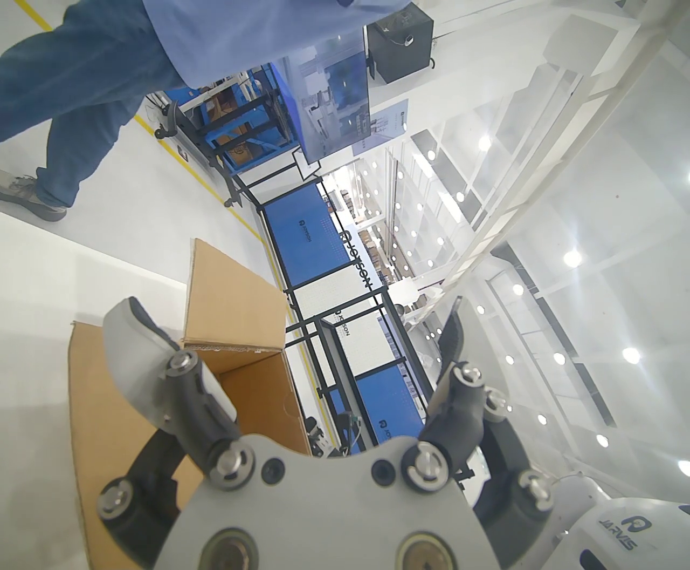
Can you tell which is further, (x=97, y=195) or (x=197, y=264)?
(x=97, y=195)

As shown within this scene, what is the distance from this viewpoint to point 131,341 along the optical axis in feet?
0.27

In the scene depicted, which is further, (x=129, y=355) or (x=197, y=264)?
(x=197, y=264)

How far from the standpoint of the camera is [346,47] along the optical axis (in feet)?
6.31

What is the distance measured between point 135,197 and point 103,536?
1.67 m

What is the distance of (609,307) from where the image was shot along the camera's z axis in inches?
155.27

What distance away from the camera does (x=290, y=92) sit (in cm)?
205.1

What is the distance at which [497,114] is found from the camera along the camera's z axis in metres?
4.03

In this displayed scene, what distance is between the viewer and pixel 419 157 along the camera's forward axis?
5.37 metres

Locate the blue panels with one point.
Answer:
(307,231)

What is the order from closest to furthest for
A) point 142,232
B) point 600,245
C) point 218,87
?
1. point 142,232
2. point 218,87
3. point 600,245

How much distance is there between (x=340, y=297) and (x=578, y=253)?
433.2 cm

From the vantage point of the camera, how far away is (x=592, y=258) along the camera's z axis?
4.06m

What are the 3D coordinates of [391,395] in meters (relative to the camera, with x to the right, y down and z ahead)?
(0.701, 1.216, 2.939)

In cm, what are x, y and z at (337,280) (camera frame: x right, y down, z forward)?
(8.8, -11.7, 337.8)

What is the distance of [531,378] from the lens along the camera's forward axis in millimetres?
5351

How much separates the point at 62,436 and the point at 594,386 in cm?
687.1

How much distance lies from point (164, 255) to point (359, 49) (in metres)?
2.15
